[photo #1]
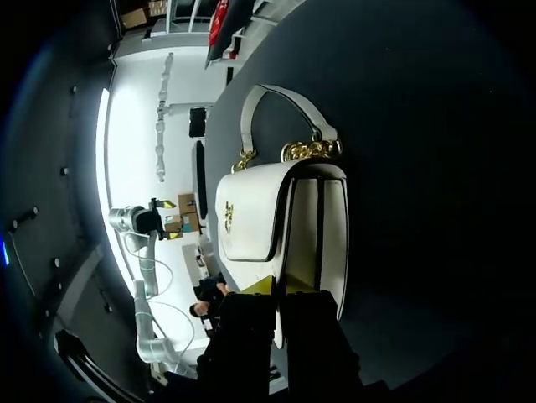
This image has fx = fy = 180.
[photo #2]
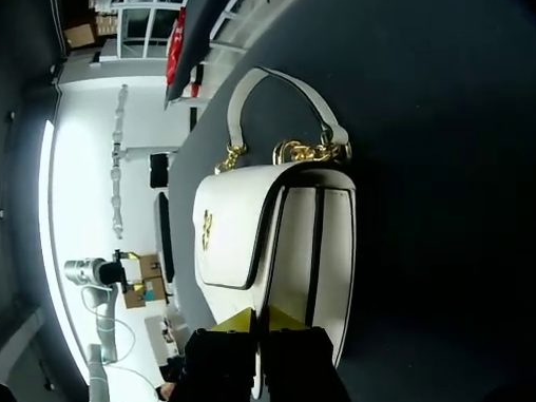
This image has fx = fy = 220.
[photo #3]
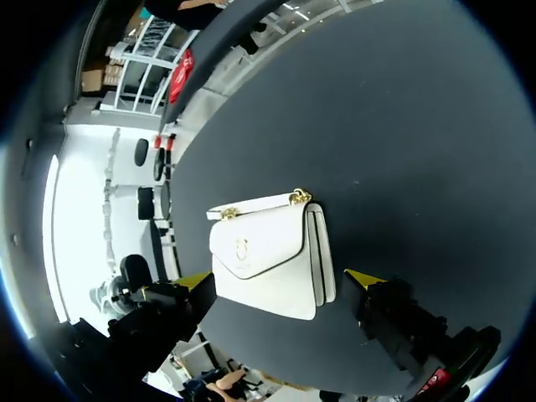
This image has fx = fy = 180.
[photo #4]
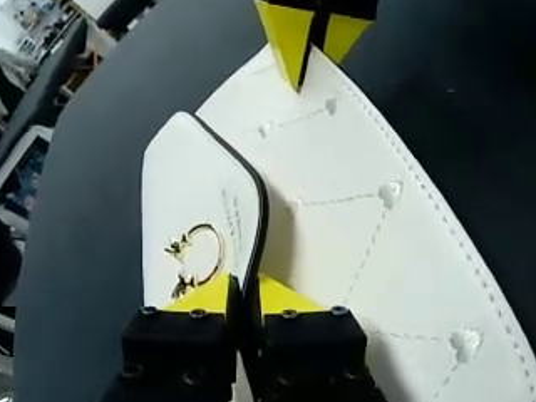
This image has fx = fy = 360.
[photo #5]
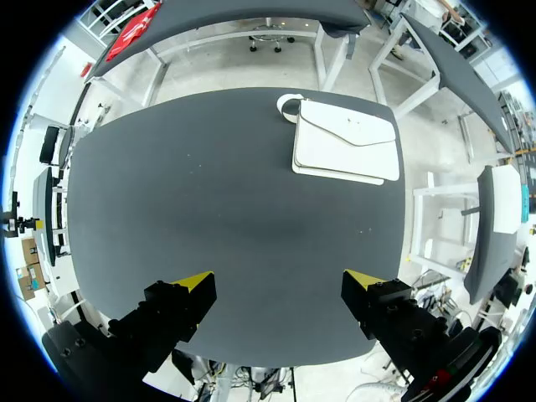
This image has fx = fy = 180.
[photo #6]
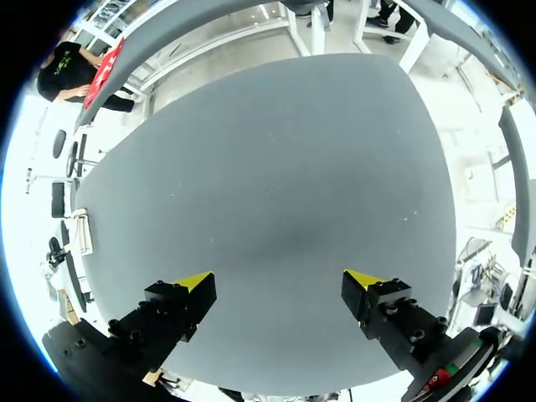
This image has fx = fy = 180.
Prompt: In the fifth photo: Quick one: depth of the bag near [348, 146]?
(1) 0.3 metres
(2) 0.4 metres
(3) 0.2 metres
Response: 1

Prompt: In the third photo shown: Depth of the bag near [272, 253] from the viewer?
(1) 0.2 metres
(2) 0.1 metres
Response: 1

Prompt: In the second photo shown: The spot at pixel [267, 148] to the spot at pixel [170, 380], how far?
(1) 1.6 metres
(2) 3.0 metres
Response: 2

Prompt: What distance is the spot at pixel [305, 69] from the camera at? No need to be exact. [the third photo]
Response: 0.2 metres.

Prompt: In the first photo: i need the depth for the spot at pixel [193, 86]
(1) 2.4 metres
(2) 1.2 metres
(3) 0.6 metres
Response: 1

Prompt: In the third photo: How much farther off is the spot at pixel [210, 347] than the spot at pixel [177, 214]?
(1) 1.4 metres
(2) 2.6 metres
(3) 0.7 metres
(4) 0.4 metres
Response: 1

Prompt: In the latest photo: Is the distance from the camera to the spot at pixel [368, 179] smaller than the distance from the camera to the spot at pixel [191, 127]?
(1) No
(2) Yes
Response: 2

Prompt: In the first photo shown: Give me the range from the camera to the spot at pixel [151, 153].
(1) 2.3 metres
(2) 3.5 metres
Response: 1

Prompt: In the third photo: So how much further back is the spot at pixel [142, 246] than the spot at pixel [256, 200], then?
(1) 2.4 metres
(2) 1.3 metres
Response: 2

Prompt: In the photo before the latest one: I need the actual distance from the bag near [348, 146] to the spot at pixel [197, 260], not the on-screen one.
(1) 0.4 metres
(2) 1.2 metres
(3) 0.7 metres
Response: 1

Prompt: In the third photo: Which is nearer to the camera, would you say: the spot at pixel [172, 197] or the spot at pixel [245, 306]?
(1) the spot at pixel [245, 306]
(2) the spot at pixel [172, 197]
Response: 1

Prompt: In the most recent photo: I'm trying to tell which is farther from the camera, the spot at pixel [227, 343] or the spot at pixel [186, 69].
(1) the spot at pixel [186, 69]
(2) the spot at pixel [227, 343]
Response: 1

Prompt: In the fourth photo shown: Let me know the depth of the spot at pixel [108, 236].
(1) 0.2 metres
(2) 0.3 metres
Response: 2

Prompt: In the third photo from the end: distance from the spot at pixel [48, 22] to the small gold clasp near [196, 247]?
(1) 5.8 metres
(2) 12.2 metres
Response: 1

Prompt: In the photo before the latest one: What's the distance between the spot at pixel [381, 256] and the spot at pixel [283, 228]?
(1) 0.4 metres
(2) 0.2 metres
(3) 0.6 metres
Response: 2

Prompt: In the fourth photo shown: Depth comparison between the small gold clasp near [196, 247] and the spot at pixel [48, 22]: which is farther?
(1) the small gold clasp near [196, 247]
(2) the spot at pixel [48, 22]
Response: 2

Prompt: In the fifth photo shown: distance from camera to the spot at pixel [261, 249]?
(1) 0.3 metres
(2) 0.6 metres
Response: 1

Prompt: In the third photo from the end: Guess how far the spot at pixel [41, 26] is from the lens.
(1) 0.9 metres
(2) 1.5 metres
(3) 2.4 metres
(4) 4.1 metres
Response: 4

